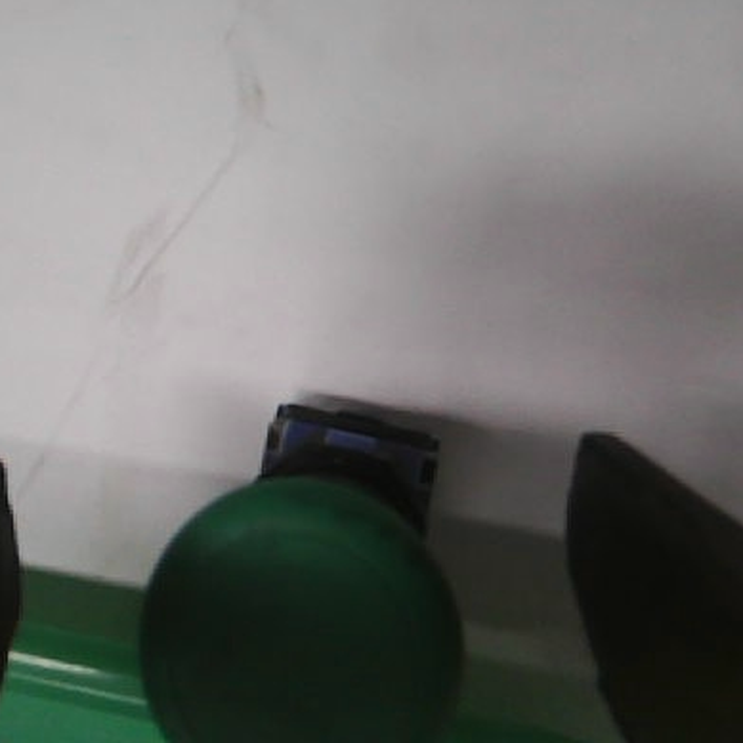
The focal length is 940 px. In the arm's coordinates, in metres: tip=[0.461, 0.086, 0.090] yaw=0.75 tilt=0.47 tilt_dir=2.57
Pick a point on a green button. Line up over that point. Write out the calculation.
Green button: at (302, 617)
Where the gripper would land: (306, 520)
Gap right in the picture ≈ 0.000 m
Gap up in the picture ≈ -0.011 m
Picture right, in the arm's axes = (cos(yaw), sin(yaw)) = (cos(0.75), sin(0.75)) = (0.732, 0.682)
Picture up, in the arm's axes = (-sin(yaw), cos(yaw)) = (-0.682, 0.732)
Move = gap right × picture right + gap up × picture up = 0.000 × (0.732, 0.682) + (-0.011) × (-0.682, 0.732) = (0.008, -0.008) m
Target = tip + move = (0.461, 0.086) + (0.008, -0.008) = (0.469, 0.078) m
Length of the move = √(0.008² + (-0.008)²) = 0.011 m
Lined up to begin with (within 0.02 m)? 0.011 < 0.02, so yes
